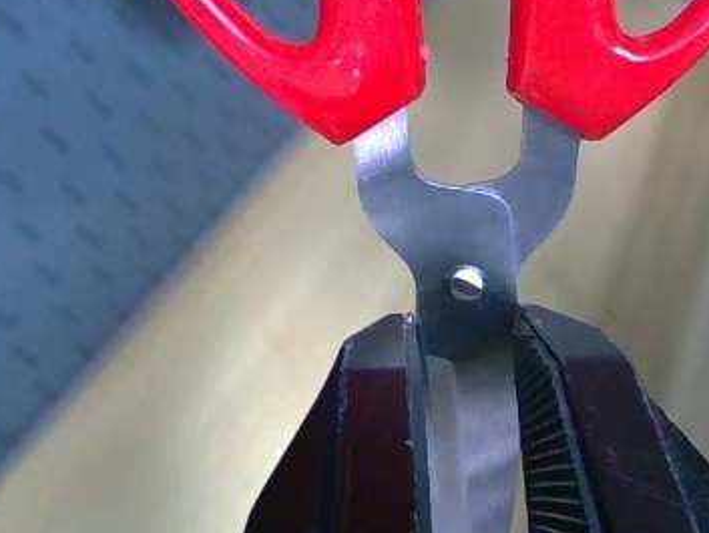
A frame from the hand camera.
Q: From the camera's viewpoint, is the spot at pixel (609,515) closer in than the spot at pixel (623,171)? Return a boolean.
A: true
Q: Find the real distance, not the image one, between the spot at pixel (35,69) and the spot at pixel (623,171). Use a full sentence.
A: A straight line from the spot at pixel (35,69) to the spot at pixel (623,171) would be 30.8 cm long.
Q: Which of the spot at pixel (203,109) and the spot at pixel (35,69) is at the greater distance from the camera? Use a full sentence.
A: Of the spot at pixel (203,109) and the spot at pixel (35,69), the one with the larger depth is the spot at pixel (203,109).
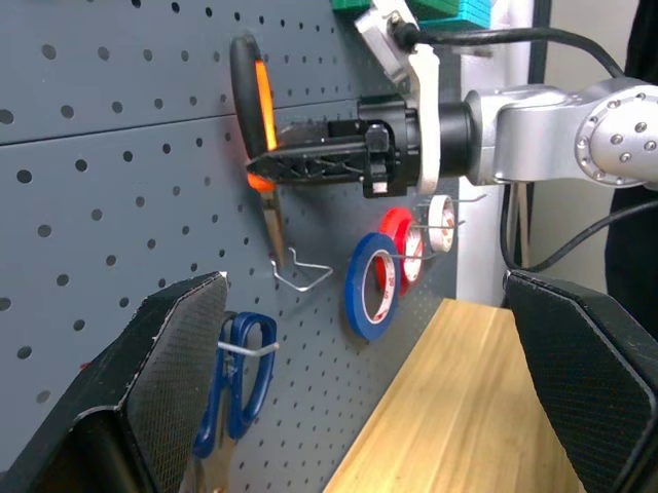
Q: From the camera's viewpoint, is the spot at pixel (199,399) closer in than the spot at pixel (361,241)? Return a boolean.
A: true
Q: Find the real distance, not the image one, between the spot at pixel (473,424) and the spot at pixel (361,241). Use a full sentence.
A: A straight line from the spot at pixel (473,424) to the spot at pixel (361,241) would be 26.4 cm long.
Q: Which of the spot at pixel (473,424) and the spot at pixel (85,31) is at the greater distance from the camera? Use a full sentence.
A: Of the spot at pixel (473,424) and the spot at pixel (85,31), the one with the larger depth is the spot at pixel (473,424).
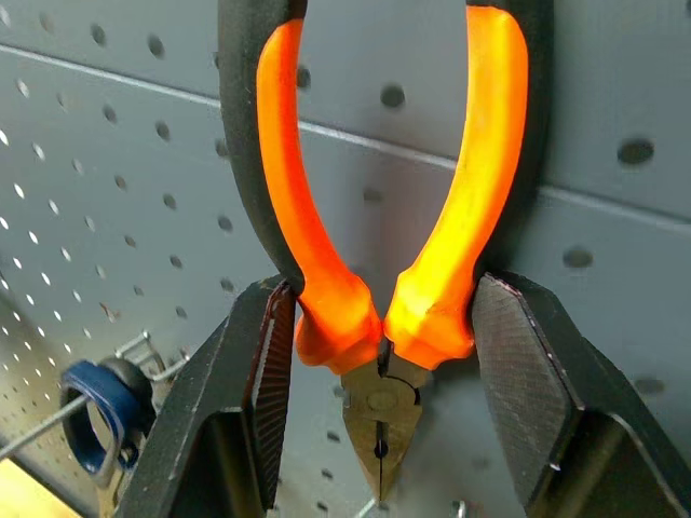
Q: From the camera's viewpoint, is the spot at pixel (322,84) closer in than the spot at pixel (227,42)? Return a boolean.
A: false
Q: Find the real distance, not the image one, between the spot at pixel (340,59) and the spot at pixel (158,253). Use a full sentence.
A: A straight line from the spot at pixel (340,59) to the spot at pixel (158,253) would be 9.8 cm long.
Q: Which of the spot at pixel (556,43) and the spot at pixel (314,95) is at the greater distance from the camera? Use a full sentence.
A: Of the spot at pixel (556,43) and the spot at pixel (314,95), the one with the larger depth is the spot at pixel (314,95).
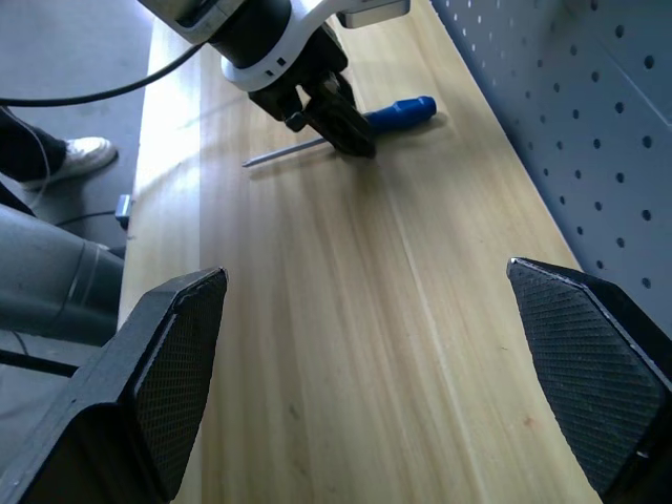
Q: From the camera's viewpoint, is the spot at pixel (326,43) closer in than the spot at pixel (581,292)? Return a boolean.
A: false
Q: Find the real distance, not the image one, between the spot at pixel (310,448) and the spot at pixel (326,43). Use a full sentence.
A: A straight line from the spot at pixel (310,448) to the spot at pixel (326,43) would be 23.3 cm long.
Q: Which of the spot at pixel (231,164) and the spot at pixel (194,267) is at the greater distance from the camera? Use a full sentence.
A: Of the spot at pixel (231,164) and the spot at pixel (194,267), the one with the larger depth is the spot at pixel (231,164).
